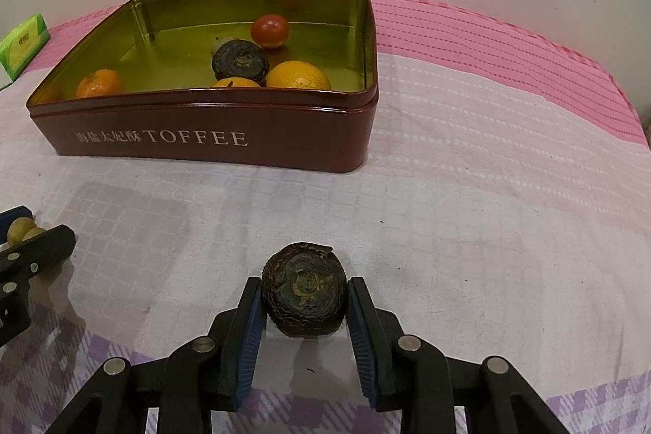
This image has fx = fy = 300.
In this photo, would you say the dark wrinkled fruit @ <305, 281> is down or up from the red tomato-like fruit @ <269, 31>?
Down.
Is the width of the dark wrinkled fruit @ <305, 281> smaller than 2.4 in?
Yes.
